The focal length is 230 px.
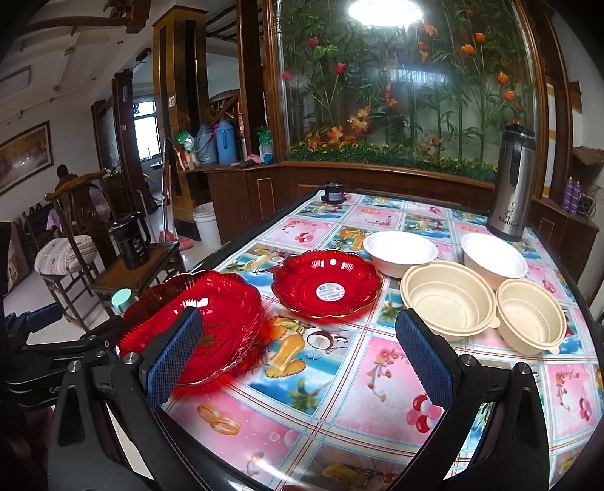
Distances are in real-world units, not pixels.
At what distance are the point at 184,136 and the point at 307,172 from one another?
118.2 cm

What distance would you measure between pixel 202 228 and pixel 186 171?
54.1 centimetres

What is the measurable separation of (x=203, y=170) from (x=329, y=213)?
4.731 feet

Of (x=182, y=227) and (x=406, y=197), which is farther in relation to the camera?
(x=182, y=227)

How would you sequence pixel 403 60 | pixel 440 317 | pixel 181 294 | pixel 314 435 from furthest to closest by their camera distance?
1. pixel 403 60
2. pixel 181 294
3. pixel 440 317
4. pixel 314 435

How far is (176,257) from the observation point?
3.719 ft

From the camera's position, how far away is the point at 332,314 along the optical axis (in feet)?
0.947

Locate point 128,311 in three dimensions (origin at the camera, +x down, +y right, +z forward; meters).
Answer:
(0.091, -0.242, 0.256)

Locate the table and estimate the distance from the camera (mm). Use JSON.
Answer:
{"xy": [340, 416], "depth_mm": 181}

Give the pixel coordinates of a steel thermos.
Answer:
(510,193)

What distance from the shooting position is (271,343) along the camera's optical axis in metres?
0.272

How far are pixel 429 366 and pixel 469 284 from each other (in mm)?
296

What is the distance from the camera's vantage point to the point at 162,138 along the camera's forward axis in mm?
1836

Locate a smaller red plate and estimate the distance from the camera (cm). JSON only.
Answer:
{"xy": [327, 287], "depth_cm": 35.9}

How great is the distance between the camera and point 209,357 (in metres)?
0.250

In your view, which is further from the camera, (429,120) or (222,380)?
(429,120)

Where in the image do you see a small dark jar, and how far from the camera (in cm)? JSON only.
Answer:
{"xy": [332, 195], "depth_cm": 67.9}

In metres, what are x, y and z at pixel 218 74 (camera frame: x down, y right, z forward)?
(-3.005, -1.414, 3.065)

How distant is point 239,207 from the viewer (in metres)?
1.698

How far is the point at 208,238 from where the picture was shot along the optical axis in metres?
2.010

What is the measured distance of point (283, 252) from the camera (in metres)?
0.468
